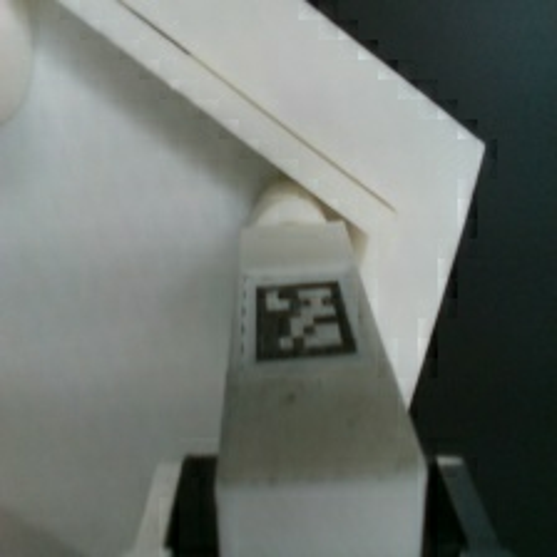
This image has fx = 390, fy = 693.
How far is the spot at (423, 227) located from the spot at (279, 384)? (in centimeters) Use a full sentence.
From the spot at (423, 227) to the spot at (279, 384) it is 6.9 cm.
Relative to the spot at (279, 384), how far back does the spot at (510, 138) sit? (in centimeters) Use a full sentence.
The depth gap between the spot at (279, 384) and the farther spot at (510, 138) is 7.4 cm.
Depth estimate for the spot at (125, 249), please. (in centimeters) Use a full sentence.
From the lens, the spot at (125, 249) is about 14.9 cm away.
